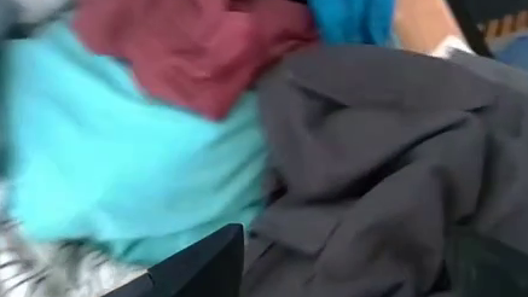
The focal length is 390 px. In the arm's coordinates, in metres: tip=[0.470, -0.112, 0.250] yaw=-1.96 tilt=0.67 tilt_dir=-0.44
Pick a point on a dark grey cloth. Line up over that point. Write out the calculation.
Dark grey cloth: at (404, 180)
Where the gripper would land: (324, 265)
Gap right in the image ~ 0.039 m
Gap up in the image ~ 0.041 m
Image right, in the arm's axes = (cos(yaw), sin(yaw)) = (cos(-1.96), sin(-1.96)) = (-0.379, -0.925)
Image up, in the arm's axes = (-sin(yaw), cos(yaw)) = (0.925, -0.379)
Move = gap right * image right + gap up * image up = 0.039 * (-0.379, -0.925) + 0.041 * (0.925, -0.379) = (0.023, -0.052) m
New position = tip + move = (0.470, -0.112) + (0.023, -0.052) = (0.493, -0.164) m
Length of the move = sqrt(0.023**2 + (-0.052)**2) = 0.057 m
Lined up to begin with (within 0.02 m)? 0.057 >= 0.02, so no
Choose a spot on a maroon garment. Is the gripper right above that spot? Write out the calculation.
Maroon garment: at (180, 16)
Where the gripper would land: (324, 265)
Gap right in the image ~ -0.081 m
Gap up in the image ~ 0.133 m
Image right, in the arm's axes = (cos(yaw), sin(yaw)) = (cos(-1.96), sin(-1.96)) = (-0.379, -0.925)
Image up, in the arm's axes = (-sin(yaw), cos(yaw)) = (0.925, -0.379)
Move = gap right * image right + gap up * image up = -0.081 * (-0.379, -0.925) + 0.133 * (0.925, -0.379) = (0.154, 0.025) m
New position = tip + move = (0.470, -0.112) + (0.154, 0.025) = (0.624, -0.087) m
Length of the move = sqrt(0.154**2 + 0.025**2) = 0.156 m
Lined up (within 0.02 m)? 0.156 >= 0.02, so no
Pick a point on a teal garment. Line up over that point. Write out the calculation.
Teal garment: at (115, 168)
Where the gripper would land: (324, 265)
Gap right in the image ~ -0.120 m
Gap up in the image ~ 0.057 m
Image right, in the arm's axes = (cos(yaw), sin(yaw)) = (cos(-1.96), sin(-1.96)) = (-0.379, -0.925)
Image up, in the arm's axes = (-sin(yaw), cos(yaw)) = (0.925, -0.379)
Move = gap right * image right + gap up * image up = -0.120 * (-0.379, -0.925) + 0.057 * (0.925, -0.379) = (0.098, 0.089) m
New position = tip + move = (0.470, -0.112) + (0.098, 0.089) = (0.568, -0.023) m
Length of the move = sqrt(0.098**2 + 0.089**2) = 0.132 m
Lined up to begin with (within 0.02 m)? 0.132 >= 0.02, so no
